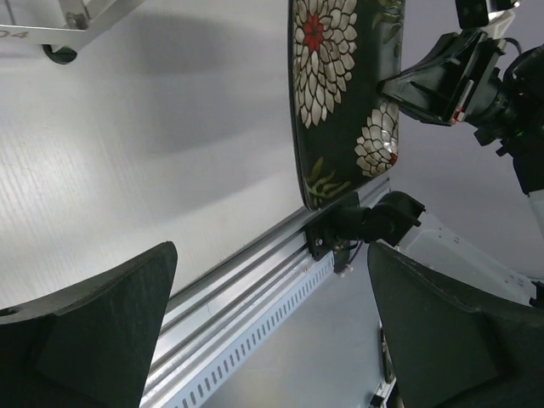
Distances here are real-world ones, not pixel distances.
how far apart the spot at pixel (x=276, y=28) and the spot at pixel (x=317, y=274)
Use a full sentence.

A string stretched from the spot at pixel (x=276, y=28) to the spot at pixel (x=317, y=274) would measure 0.406 m.

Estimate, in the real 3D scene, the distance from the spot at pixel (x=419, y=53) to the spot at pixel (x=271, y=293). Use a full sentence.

The spot at pixel (x=271, y=293) lies at a distance from the spot at pixel (x=419, y=53) of about 0.613 m.

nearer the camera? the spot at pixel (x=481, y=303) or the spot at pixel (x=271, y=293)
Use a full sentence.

Of the spot at pixel (x=271, y=293) and the spot at pixel (x=481, y=303), the one nearer the lens is the spot at pixel (x=481, y=303).

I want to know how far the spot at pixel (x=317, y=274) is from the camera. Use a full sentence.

From the viewpoint of this photo, the spot at pixel (x=317, y=274) is 0.596 m away.

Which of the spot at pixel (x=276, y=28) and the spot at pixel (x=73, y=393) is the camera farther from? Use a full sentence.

Between the spot at pixel (x=276, y=28) and the spot at pixel (x=73, y=393), the object deeper in the scene is the spot at pixel (x=276, y=28).

